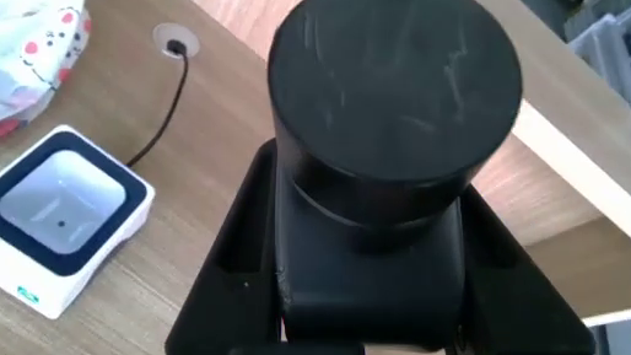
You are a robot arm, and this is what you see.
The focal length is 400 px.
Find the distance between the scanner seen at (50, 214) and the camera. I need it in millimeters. The scanner seen at (50, 214) appears at a camera distance of 308 mm.
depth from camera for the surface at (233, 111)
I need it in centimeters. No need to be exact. The range from the camera to the surface at (233, 111) is 50 cm.
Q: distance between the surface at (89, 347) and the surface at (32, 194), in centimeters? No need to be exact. From the surface at (89, 347) to the surface at (32, 194) it is 13 cm.
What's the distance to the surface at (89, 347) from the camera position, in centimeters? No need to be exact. From the lens, the surface at (89, 347) is about 32 cm away.
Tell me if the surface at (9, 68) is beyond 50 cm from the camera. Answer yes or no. No
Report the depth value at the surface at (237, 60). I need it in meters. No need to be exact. The camera sees the surface at (237, 60) at a depth of 0.53 m.
